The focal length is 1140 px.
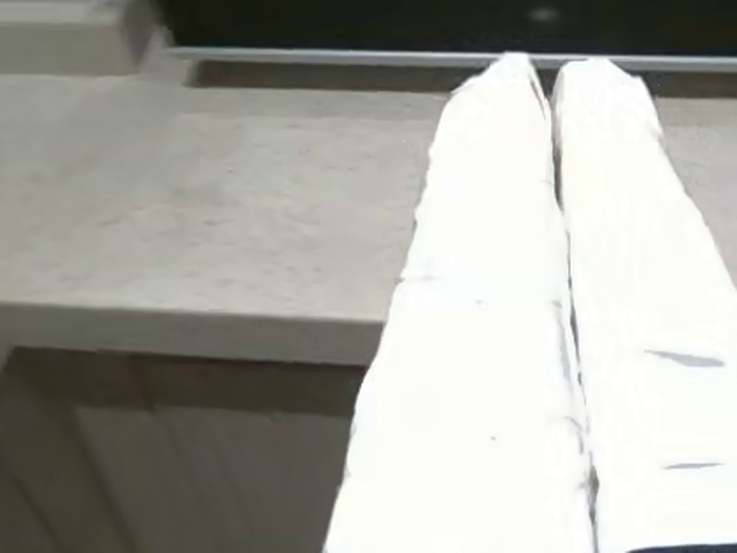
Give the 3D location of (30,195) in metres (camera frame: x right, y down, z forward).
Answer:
(-0.187, -0.046, 0.648)

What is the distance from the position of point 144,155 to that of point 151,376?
12.5cm

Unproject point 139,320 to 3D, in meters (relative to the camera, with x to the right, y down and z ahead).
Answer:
(-0.115, 0.021, 0.594)

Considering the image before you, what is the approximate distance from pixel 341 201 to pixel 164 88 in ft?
0.498

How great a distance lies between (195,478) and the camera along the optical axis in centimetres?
75.5

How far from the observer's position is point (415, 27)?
609mm

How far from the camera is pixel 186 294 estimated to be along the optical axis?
0.588 m

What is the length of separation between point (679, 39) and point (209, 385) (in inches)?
12.61

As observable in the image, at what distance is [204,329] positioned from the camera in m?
0.588

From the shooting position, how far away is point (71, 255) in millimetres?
617

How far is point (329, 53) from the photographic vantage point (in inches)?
24.91

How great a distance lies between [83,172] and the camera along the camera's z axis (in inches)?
25.74

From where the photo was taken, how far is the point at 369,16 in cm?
61.0

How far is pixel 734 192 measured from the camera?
57.5 cm

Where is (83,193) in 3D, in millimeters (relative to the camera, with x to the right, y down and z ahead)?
(-157, -47, 644)
